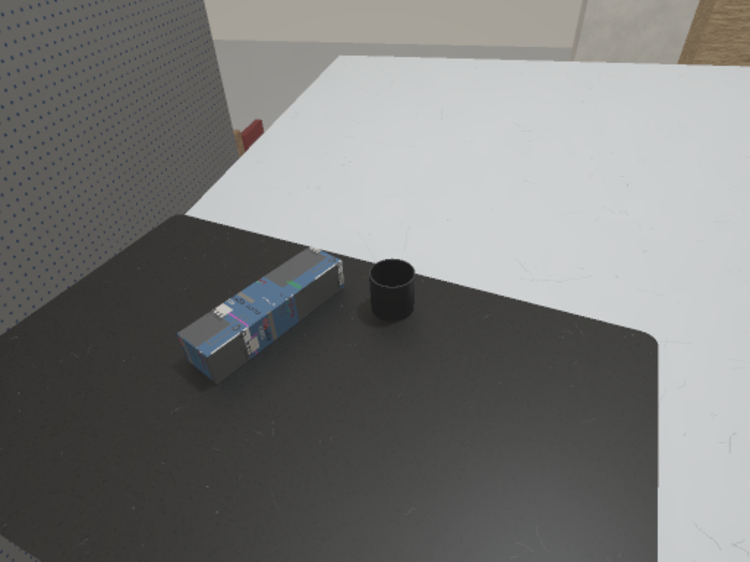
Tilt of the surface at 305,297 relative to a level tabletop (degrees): 89
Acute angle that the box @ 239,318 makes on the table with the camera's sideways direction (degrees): 51
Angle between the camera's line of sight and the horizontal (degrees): 40
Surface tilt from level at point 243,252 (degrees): 0
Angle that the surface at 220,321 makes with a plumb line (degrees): 90
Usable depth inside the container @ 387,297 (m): 0.04
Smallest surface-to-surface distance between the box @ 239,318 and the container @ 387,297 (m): 0.04
